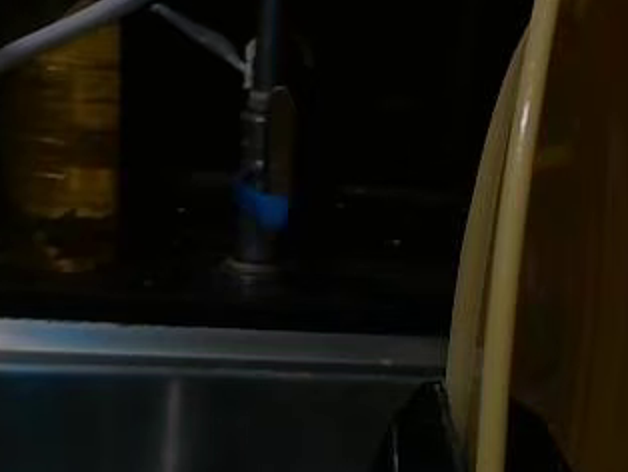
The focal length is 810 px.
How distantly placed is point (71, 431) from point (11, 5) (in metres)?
0.24

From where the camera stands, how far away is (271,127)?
463 mm

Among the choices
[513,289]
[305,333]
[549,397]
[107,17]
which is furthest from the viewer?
[305,333]

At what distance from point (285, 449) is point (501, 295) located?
1.320ft

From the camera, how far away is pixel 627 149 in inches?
7.34

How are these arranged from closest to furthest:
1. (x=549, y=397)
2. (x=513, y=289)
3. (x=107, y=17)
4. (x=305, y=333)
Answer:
1. (x=513, y=289)
2. (x=549, y=397)
3. (x=107, y=17)
4. (x=305, y=333)

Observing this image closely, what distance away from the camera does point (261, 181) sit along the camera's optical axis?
462 millimetres

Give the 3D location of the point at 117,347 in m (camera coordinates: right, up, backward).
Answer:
(-0.108, -0.062, -0.452)

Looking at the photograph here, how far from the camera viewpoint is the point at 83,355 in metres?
0.45

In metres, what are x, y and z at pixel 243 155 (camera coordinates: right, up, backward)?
(-0.041, 0.047, -0.486)

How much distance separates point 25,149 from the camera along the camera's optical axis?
0.50 m

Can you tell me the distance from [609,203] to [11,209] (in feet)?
1.35

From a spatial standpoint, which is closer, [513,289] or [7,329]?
[513,289]

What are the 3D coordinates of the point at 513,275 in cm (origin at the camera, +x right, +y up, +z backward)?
(1.9, -0.4, -7.7)

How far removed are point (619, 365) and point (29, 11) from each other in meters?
0.40

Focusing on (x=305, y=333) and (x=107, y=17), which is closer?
(x=107, y=17)

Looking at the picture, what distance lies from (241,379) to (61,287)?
119 mm

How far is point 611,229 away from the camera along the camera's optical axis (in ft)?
0.62

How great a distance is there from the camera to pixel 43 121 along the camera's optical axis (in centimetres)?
49.0

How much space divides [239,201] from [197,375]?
10.6 centimetres

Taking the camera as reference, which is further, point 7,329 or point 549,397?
point 7,329

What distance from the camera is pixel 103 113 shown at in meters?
0.48

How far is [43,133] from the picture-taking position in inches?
19.39
